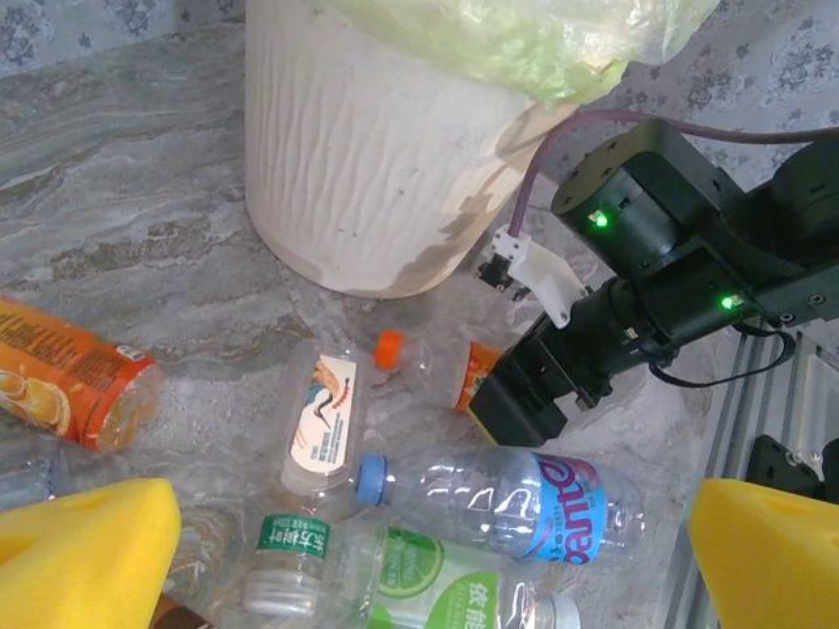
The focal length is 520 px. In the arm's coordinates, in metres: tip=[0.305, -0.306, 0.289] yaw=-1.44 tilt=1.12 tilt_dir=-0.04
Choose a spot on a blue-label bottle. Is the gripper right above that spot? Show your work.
Blue-label bottle: pixel (525, 498)
Going straight down, the gripper lands: below the image
Gap right in the image ~ 0.135 m
Gap up in the image ~ 0.075 m
Image right, in the arm's axes = (cos(yaw), sin(yaw)) = (cos(-1.44), sin(-1.44)) = (0.130, -0.991)
Image up, in the arm's axes = (-sin(yaw), cos(yaw)) = (0.991, 0.130)
Move = gap right * image right + gap up * image up = 0.135 * (0.130, -0.991) + 0.075 * (0.991, 0.130) = (0.092, -0.124) m
Goal = tip + move = (0.305, -0.306) + (0.092, -0.124) = (0.397, -0.430) m
Length of the move = sqrt(0.092**2 + (-0.124)**2) = 0.154 m
Lined up (within 0.02 m)? 0.154 >= 0.02, so no
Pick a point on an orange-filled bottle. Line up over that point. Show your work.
Orange-filled bottle: pixel (66, 380)
Going straight down, the gripper lands: below the image
Gap right in the image ~ -0.140 m
Gap up in the image ~ 0.108 m
Image right, in the arm's axes = (cos(yaw), sin(yaw)) = (cos(-1.44), sin(-1.44)) = (0.130, -0.991)
Image up, in the arm's axes = (-sin(yaw), cos(yaw)) = (0.991, 0.130)
Move = gap right * image right + gap up * image up = -0.140 * (0.130, -0.991) + 0.108 * (0.991, 0.130) = (0.089, 0.153) m
Goal = tip + move = (0.305, -0.306) + (0.089, 0.153) = (0.394, -0.153) m
Length of the move = sqrt(0.089**2 + 0.153**2) = 0.177 m
Lined up before moving (within 0.02 m)? 0.177 >= 0.02, so no
